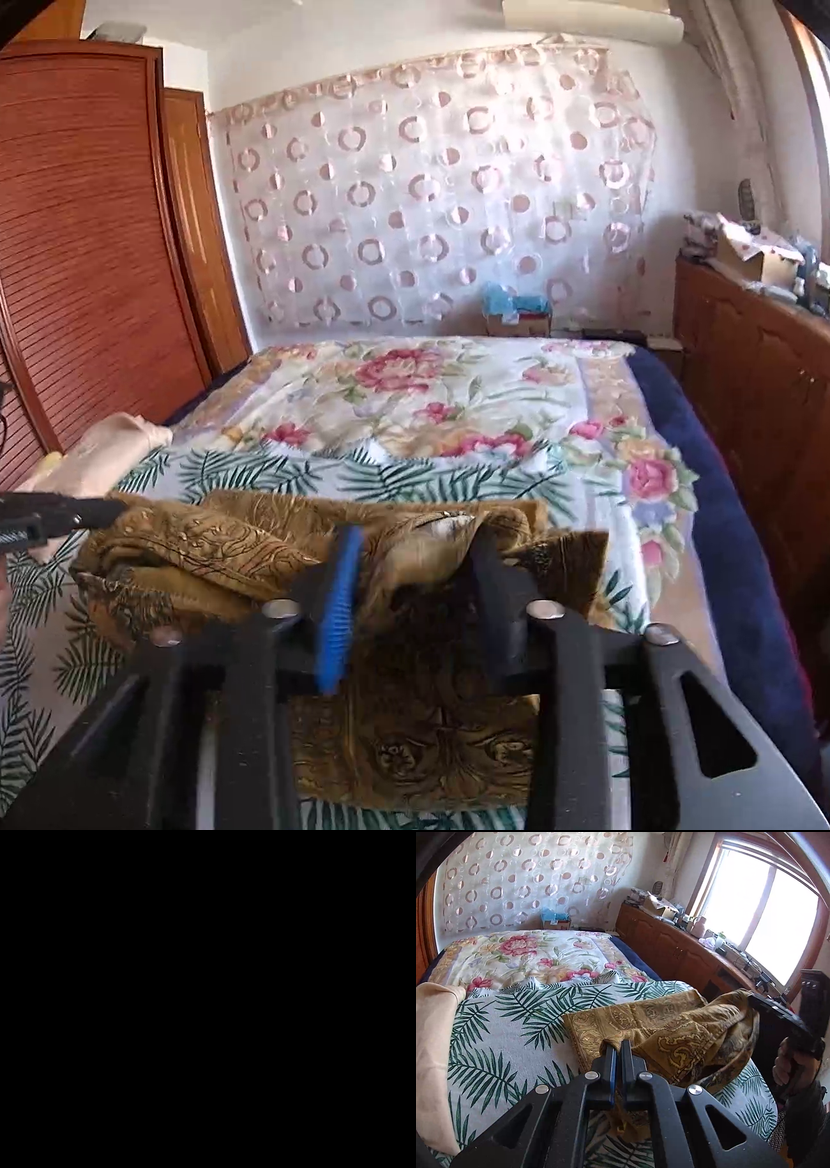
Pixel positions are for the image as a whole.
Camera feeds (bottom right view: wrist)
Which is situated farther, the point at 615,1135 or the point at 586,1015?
the point at 586,1015

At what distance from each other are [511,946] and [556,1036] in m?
0.897

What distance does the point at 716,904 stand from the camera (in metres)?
1.232

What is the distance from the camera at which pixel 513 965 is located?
64.4 cm

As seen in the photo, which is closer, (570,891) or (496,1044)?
(496,1044)

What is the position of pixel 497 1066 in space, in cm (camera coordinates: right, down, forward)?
(-13.3, 6.6, 12.8)

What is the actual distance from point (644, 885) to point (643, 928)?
31.33 inches

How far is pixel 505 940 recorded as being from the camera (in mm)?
793

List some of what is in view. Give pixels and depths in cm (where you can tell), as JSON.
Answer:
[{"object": "floral quilt", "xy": [532, 956], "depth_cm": 74.6}, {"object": "gold-brown paisley garment", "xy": [662, 1023]}, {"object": "long wooden cabinet", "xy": [662, 946], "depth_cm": 141.8}, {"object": "palm-leaf sheet", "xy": [506, 1028], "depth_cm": 16.5}, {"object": "beige cloth", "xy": [434, 1028]}]

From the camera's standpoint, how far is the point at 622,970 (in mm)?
882

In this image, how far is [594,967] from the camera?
819 mm

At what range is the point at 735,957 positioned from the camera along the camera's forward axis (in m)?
1.129

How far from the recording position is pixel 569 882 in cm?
127.8

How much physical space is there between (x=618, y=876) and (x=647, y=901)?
1.675 ft

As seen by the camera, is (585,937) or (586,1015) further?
(585,937)

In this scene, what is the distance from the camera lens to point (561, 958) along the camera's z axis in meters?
0.803

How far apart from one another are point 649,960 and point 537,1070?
159.3 centimetres

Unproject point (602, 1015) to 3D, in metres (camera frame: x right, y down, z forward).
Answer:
(-0.021, 0.012, 0.211)
